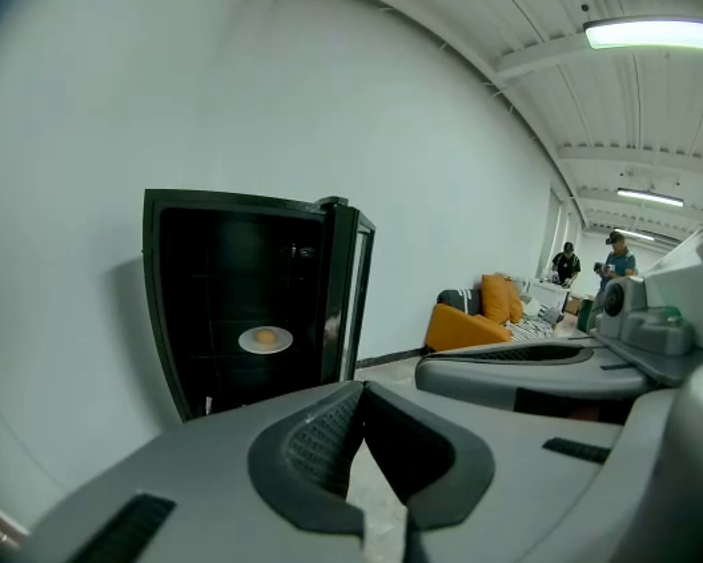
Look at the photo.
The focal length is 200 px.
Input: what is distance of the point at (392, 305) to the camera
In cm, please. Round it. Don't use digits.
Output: One hundred forty-seven centimetres
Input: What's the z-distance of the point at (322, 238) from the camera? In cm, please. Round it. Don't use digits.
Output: Forty-three centimetres
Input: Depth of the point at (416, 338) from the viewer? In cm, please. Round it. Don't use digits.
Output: One hundred sixty-nine centimetres
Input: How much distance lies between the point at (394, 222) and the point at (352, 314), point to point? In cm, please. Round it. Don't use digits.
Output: Seventy-seven centimetres
